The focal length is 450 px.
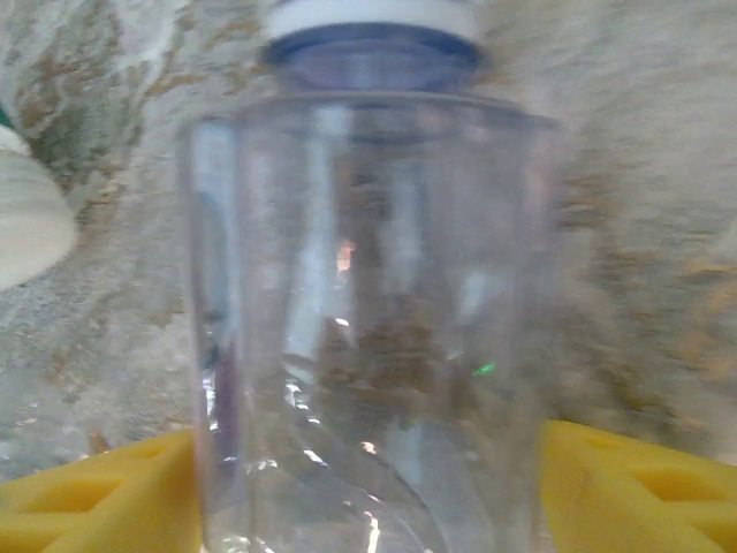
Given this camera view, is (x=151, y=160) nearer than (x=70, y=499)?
No

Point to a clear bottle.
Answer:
(369, 289)

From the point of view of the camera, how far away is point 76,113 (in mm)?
129

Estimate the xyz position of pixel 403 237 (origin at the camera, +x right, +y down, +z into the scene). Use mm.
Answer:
(7, -9, 100)

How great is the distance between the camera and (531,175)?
8.9 cm

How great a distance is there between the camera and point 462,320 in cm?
9.7

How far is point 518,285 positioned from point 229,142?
77mm

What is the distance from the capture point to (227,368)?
118mm

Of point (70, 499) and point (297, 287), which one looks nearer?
point (70, 499)

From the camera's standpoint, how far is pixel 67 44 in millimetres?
127

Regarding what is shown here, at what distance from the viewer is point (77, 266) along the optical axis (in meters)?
0.138

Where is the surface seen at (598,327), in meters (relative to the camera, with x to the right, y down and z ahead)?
(0.045, 0.010, 0.088)

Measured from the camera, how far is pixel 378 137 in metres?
0.098

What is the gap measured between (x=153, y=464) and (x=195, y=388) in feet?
0.180

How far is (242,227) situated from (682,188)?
0.095 metres

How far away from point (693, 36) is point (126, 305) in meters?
0.148

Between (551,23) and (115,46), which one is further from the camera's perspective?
(115,46)

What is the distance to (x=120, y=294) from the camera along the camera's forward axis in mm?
133
